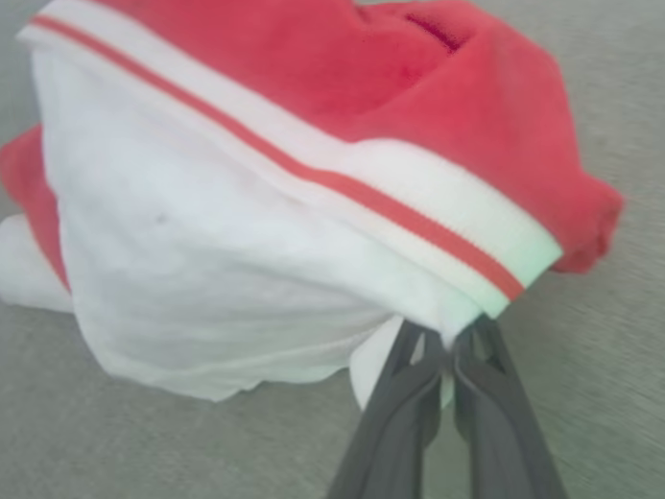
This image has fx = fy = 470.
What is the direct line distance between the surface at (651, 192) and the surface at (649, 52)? about 9.7 cm
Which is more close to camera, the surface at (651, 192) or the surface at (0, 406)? the surface at (651, 192)
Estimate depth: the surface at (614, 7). about 23.8 cm
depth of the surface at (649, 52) about 21.2 cm
